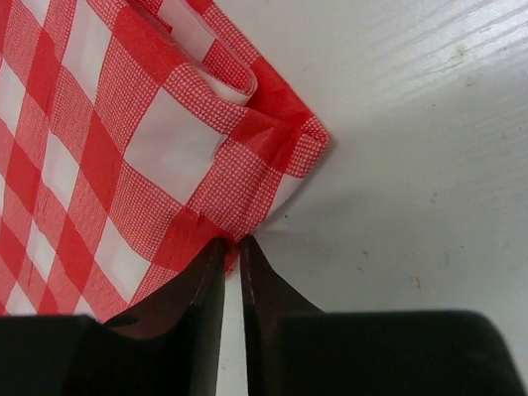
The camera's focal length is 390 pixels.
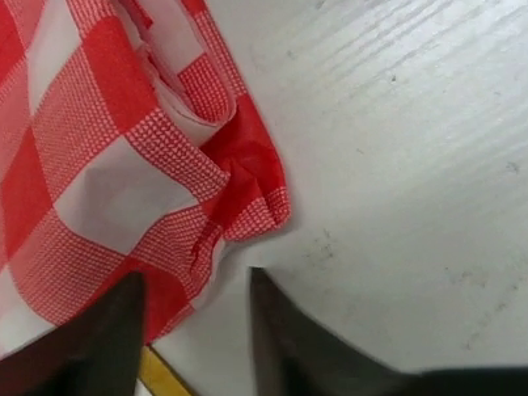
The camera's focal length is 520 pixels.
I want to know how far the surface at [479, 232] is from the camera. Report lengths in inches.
5.5
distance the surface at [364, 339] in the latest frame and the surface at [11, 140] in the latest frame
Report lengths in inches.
5.1
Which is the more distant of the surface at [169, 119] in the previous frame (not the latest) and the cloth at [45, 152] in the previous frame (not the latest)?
cloth at [45, 152] in the previous frame (not the latest)
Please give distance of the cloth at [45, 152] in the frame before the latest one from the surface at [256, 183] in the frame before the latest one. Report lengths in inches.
4.8
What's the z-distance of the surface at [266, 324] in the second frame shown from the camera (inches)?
4.0
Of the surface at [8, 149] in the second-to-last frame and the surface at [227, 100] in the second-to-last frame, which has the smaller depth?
surface at [227, 100] in the second-to-last frame
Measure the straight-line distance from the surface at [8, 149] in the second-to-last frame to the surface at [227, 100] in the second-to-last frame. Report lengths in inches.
6.0
